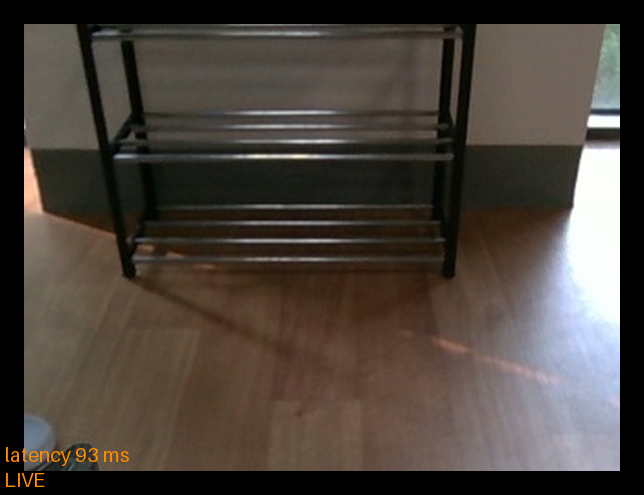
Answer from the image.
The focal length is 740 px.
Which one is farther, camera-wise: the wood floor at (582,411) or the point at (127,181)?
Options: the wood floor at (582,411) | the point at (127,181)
the point at (127,181)
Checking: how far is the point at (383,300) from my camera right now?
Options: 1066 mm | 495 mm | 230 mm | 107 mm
1066 mm
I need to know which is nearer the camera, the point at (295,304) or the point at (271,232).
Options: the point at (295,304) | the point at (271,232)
the point at (295,304)
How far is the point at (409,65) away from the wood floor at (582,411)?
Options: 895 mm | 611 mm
611 mm
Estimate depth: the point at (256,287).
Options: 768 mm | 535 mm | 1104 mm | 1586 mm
1104 mm
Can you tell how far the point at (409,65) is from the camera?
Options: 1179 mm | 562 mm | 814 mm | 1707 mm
1179 mm
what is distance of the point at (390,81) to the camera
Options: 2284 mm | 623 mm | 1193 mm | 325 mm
1193 mm
